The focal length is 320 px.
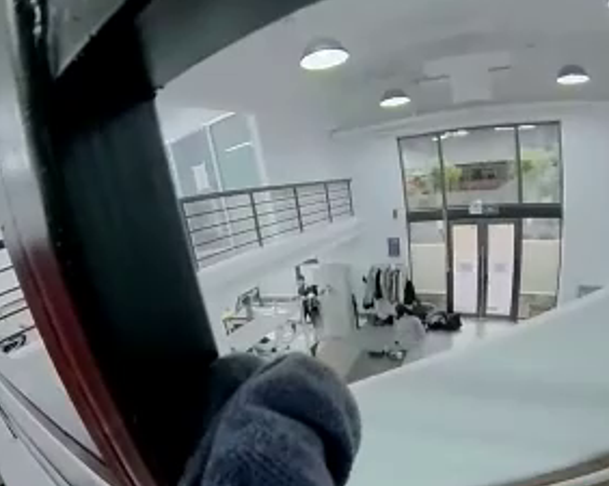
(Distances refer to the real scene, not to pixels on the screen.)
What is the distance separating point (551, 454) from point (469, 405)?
21.42 inches

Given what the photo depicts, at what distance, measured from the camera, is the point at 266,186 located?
198.76 inches

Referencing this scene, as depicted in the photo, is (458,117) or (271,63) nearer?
(271,63)

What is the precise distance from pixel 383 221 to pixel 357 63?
11.512ft

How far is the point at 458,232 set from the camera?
734.0 cm

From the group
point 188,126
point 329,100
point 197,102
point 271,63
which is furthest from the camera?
point 329,100

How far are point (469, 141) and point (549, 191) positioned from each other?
6.447 ft

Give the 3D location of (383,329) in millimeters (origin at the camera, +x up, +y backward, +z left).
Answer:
(-2116, -7957, -2022)

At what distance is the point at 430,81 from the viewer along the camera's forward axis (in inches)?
215.43

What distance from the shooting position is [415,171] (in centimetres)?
757.7

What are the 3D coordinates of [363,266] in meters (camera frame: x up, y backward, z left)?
(-0.571, -8.277, -1.505)

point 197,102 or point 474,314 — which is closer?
point 197,102

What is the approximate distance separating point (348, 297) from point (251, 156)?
14.931 feet

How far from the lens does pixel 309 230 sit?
20.168ft

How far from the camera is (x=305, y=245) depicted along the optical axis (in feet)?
18.000

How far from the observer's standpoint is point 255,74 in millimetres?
4859

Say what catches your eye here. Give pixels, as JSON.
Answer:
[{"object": "blue-grey cloth", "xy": [279, 448]}, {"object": "black post", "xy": [111, 245]}]

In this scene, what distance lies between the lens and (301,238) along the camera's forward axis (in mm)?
5567
